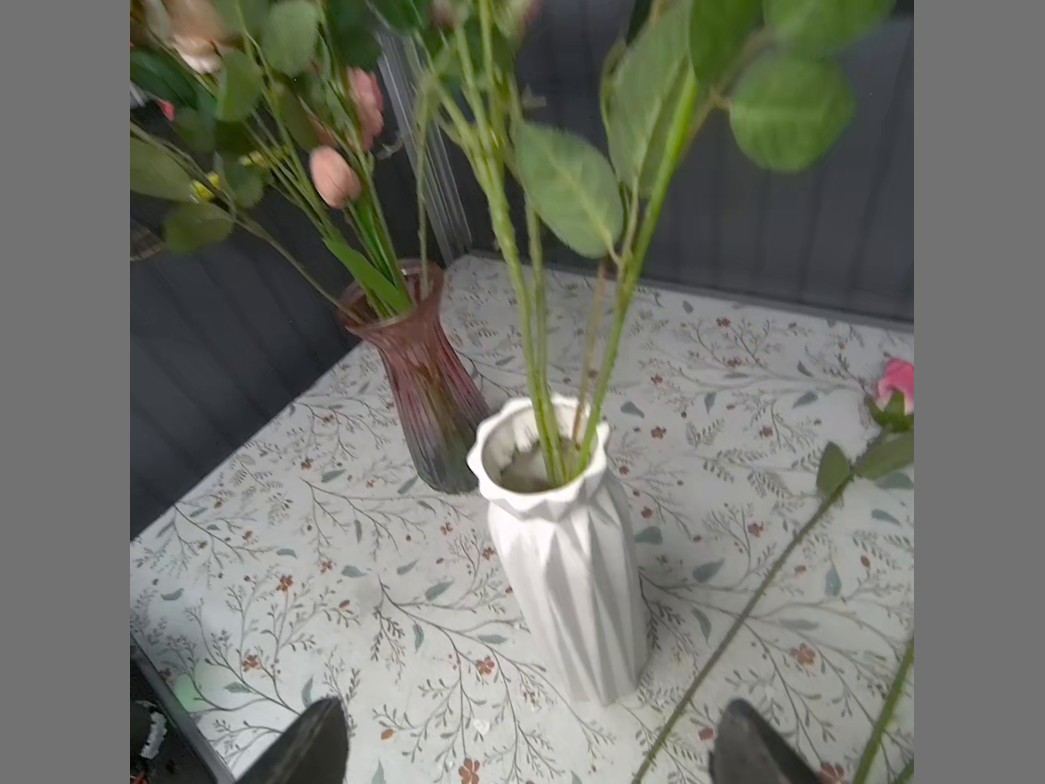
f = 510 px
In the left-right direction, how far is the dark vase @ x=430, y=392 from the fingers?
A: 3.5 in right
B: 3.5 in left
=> B
